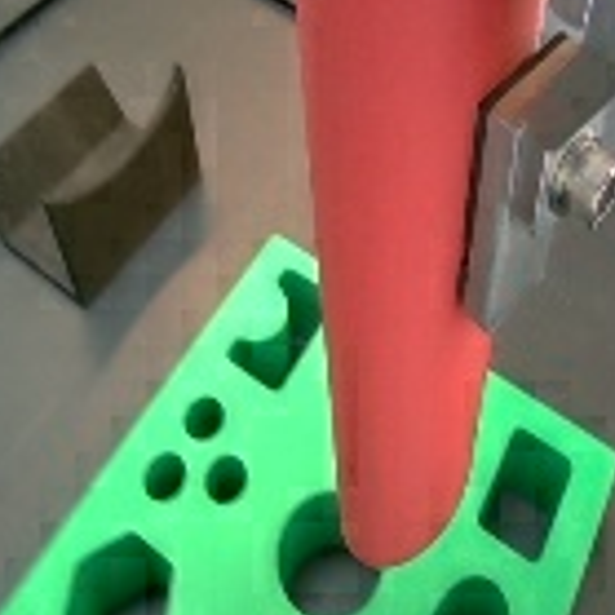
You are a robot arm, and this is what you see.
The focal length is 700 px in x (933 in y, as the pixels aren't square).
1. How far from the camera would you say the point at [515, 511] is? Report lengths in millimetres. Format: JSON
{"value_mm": 395}
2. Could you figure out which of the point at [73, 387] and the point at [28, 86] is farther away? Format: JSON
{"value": "point at [28, 86]"}
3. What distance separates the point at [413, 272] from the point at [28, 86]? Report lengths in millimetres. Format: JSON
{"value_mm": 552}
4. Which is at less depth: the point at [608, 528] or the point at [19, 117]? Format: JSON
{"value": "point at [608, 528]"}
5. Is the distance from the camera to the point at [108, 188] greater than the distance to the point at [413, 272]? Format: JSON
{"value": true}
